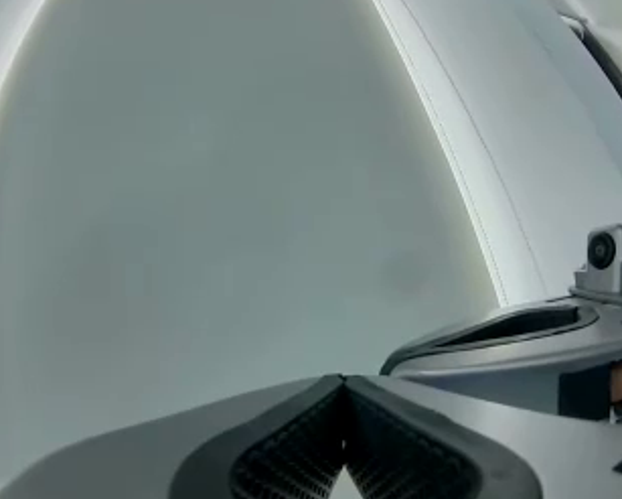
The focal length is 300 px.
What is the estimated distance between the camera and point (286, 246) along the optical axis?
356 millimetres

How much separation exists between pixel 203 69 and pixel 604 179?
531 millimetres

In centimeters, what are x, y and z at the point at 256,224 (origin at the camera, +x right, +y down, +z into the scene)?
(-6.5, -3.0, 36.2)

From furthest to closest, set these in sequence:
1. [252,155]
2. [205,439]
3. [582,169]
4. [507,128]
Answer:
[252,155], [507,128], [582,169], [205,439]

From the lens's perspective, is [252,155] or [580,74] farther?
[252,155]

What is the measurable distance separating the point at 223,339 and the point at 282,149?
0.245 meters

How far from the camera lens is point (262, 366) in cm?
32.3

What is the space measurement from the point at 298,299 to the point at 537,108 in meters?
0.332

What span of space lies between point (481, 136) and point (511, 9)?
0.524 ft

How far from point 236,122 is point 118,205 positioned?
0.190 m

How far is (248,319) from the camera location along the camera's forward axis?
33.5 centimetres

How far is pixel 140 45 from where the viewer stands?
437 millimetres

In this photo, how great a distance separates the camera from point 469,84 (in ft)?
1.093

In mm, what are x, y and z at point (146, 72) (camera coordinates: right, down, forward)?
(-268, -279, 420)

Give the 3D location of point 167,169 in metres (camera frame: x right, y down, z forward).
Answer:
(-0.189, -0.103, 0.377)

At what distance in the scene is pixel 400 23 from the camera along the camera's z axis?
434mm

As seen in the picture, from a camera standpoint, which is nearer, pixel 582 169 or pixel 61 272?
pixel 582 169

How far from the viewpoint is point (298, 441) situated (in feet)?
0.273

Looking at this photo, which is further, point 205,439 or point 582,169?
point 582,169

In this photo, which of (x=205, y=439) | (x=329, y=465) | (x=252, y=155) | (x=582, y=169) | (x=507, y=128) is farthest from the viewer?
(x=252, y=155)

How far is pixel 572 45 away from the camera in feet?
0.758

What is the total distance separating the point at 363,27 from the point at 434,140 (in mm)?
261

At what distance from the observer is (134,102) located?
404mm
